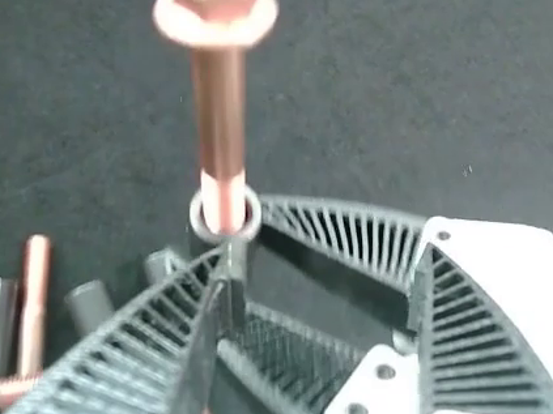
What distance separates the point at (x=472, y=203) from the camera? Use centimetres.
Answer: 30.4 centimetres
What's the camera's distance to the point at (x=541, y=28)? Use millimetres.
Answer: 353 millimetres
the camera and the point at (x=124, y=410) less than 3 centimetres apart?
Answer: No
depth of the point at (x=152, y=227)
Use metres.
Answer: 0.256 metres
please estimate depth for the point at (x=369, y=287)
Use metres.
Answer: 0.142 metres
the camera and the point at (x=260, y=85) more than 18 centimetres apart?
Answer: Yes
